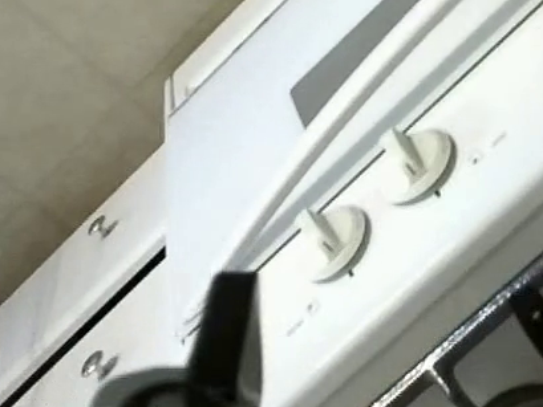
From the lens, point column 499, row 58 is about 2 ft away.
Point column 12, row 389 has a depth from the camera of 4 ft.
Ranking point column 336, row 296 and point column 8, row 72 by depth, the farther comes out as point column 8, row 72.
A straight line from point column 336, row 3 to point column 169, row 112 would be 1 ft long.
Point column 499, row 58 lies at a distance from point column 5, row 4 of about 3 ft.
